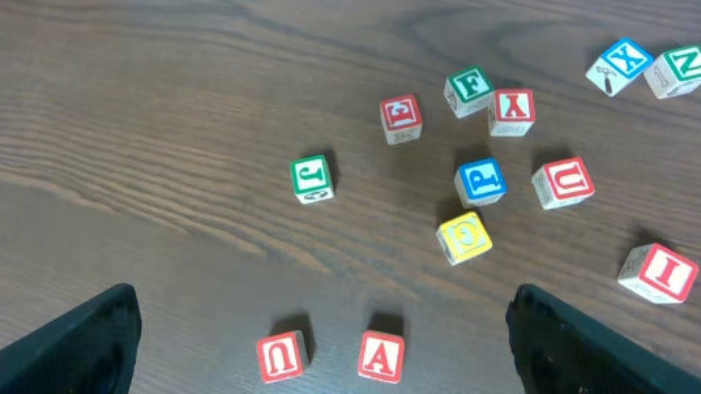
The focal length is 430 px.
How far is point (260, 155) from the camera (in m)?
0.404
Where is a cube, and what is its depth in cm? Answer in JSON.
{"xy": [680, 69], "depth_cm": 33.9}
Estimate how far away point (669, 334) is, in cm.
30.5
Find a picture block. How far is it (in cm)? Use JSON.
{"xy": [400, 108], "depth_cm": 36.5}
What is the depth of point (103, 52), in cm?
47.8
